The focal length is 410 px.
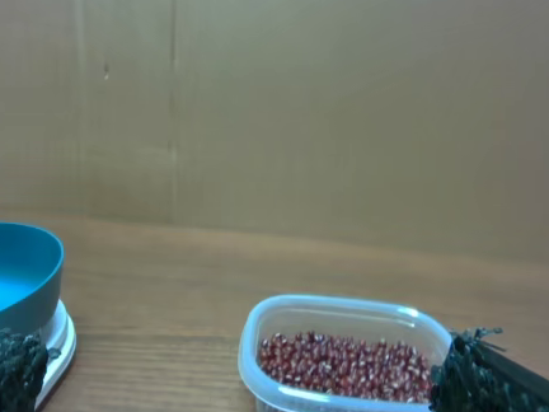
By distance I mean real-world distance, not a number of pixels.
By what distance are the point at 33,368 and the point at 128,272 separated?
0.441 metres

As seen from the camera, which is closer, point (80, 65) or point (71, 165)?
point (80, 65)

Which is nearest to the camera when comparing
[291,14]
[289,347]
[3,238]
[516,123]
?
[289,347]

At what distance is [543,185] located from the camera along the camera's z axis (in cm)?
61.1

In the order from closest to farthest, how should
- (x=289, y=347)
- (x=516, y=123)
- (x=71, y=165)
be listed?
(x=289, y=347), (x=516, y=123), (x=71, y=165)

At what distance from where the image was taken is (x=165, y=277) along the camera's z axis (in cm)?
50.1

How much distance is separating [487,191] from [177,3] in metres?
0.510

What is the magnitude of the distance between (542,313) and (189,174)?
0.492 metres

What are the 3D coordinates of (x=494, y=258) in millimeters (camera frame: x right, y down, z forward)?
(329, 79, 640)

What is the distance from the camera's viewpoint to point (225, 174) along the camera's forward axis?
2.044ft

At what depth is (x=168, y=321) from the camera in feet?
1.393

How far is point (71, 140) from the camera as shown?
61.4 centimetres

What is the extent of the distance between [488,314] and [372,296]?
13.2 cm

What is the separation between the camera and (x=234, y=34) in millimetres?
556

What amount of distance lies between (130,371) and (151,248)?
0.237m

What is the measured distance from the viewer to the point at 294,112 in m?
0.588

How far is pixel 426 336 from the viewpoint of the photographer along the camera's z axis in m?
0.341

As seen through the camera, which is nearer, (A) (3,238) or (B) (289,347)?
(B) (289,347)

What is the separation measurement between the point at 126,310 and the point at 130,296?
25 millimetres

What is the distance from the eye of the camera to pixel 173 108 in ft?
1.942

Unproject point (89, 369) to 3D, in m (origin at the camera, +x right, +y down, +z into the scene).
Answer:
(-0.163, 0.144, 0.350)

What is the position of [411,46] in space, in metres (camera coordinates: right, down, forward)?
(0.178, -0.210, 0.553)

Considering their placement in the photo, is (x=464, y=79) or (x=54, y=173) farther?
(x=54, y=173)
